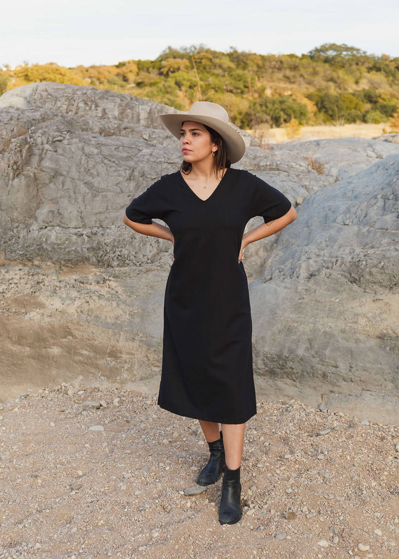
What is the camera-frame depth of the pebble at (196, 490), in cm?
275.4
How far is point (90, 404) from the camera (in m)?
3.996
